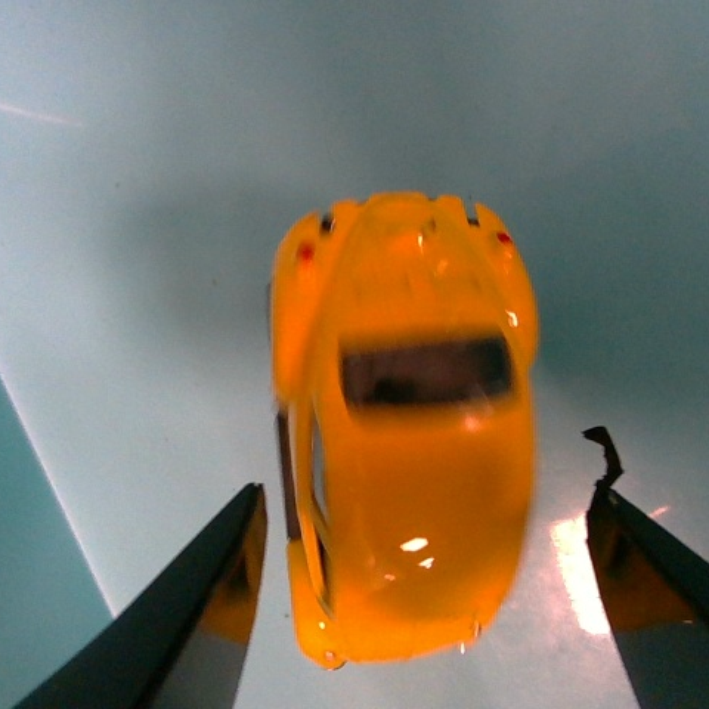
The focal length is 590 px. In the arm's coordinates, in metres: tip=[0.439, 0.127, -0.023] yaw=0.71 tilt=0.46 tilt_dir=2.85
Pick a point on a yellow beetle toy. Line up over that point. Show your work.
Yellow beetle toy: at (406, 429)
Where the gripper would land: (413, 487)
Gap right in the picture ≈ 0.002 m
Gap up in the picture ≈ 0.014 m
Picture right, in the arm's axes = (cos(yaw), sin(yaw)) = (cos(0.71), sin(0.71)) = (0.758, 0.652)
Picture up, in the arm's axes = (-sin(yaw), cos(yaw)) = (-0.652, 0.758)
Move = gap right × picture right + gap up × picture up = 0.002 × (0.758, 0.652) + 0.014 × (-0.652, 0.758) = (-0.008, 0.012) m
Target = tip + move = (0.439, 0.127) + (-0.008, 0.012) = (0.431, 0.139) m
Length of the move = √((-0.008)² + 0.012²) = 0.014 m
Lined up before the move (within 0.02 m)? 0.014 < 0.02, so yes
